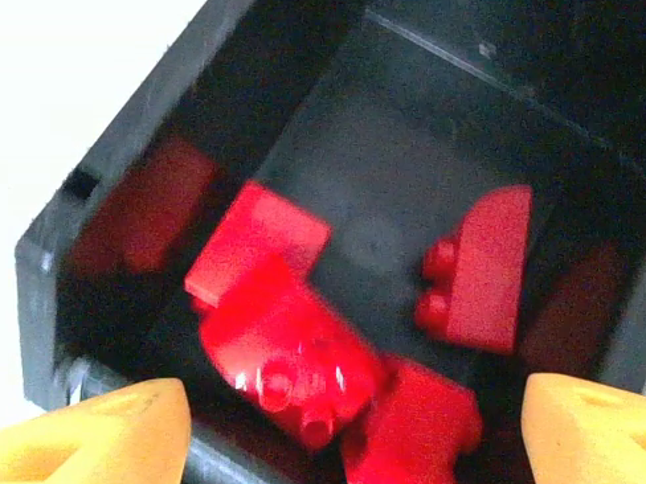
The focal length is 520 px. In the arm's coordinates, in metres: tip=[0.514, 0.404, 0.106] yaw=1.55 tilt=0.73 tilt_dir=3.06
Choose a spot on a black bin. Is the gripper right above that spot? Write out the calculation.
Black bin: at (234, 60)
Where the gripper would land: (346, 387)
Offset right in the image ≈ -0.029 m
Offset up in the image ≈ 0.078 m
Image right, in the arm's axes = (cos(yaw), sin(yaw)) = (cos(1.55), sin(1.55)) = (0.021, 1.000)
Image up, in the arm's axes = (-sin(yaw), cos(yaw)) = (-1.000, 0.021)
Move = offset right · image right + offset up · image up = -0.029 · (0.021, 1.000) + 0.078 · (-1.000, 0.021) = (-0.079, -0.027) m
Goal = tip + move = (0.514, 0.404) + (-0.079, -0.027) = (0.435, 0.377) m
Length of the move = √((-0.079)² + (-0.027)²) = 0.083 m
Lined up (within 0.02 m)? 0.083 ≥ 0.02, so no
